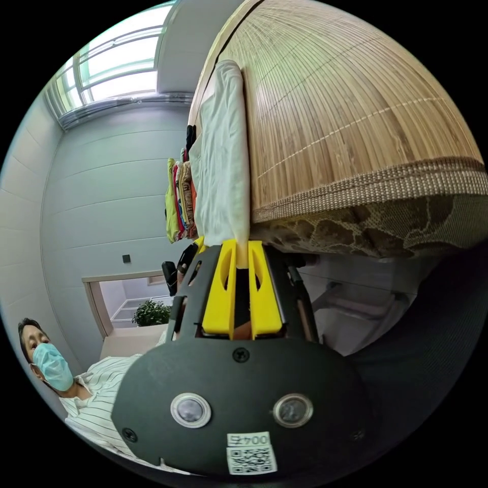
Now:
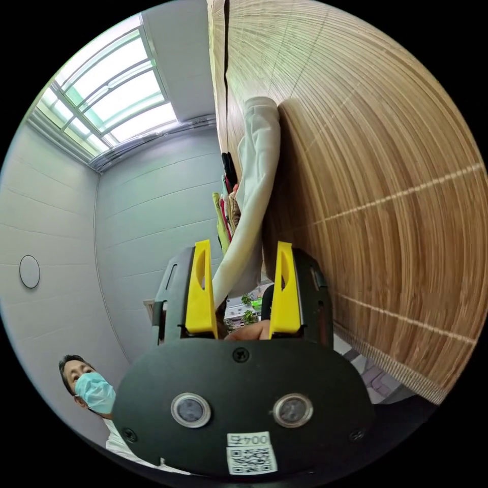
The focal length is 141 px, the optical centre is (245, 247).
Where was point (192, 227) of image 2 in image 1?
[140, 202]
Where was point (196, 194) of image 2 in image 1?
[152, 167]
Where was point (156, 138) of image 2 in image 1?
[129, 103]
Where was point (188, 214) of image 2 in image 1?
[139, 187]
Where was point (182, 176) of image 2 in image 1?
[142, 146]
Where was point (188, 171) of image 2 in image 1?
[150, 142]
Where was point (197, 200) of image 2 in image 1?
[151, 173]
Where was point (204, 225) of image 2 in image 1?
[153, 201]
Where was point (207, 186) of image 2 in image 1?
[165, 161]
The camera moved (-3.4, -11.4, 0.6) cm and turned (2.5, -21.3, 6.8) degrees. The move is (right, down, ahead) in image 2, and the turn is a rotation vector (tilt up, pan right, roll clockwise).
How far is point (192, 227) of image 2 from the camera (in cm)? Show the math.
Same point in image 1: (140, 202)
Lens distortion: too large to triangulate
Estimated depth ≈ 197.8 cm
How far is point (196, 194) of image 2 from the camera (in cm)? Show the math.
Same point in image 1: (152, 167)
Lens distortion: too large to triangulate
Estimated depth ≈ 198.5 cm
